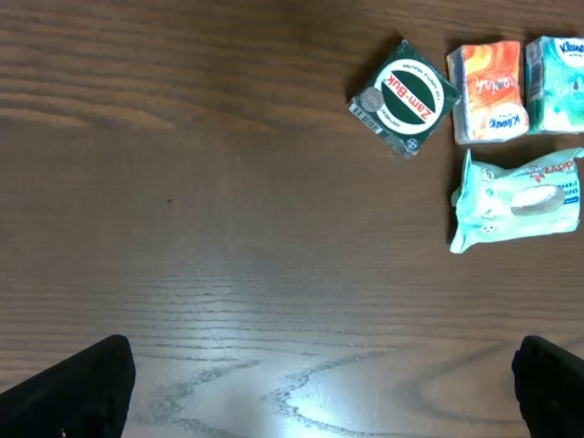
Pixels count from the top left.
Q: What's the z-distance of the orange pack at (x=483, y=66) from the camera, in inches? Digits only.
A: 11.7
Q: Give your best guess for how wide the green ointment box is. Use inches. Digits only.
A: 2.3
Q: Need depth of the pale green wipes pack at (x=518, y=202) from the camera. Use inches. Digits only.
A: 11.9
